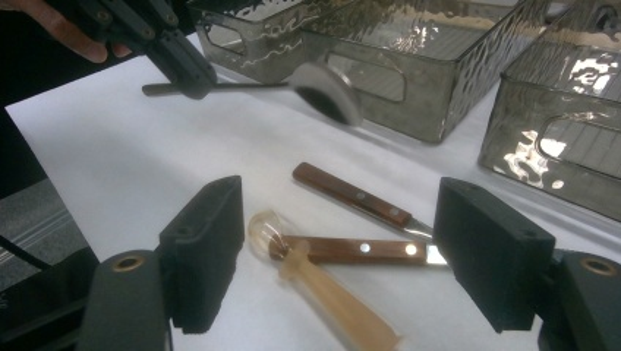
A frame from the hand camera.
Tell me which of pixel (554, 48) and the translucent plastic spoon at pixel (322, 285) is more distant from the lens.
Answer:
Pixel (554, 48).
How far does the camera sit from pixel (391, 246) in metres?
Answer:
About 0.196 m.
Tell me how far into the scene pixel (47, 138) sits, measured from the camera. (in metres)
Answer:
About 0.360 m.
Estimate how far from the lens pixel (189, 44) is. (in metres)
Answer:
About 0.205 m.
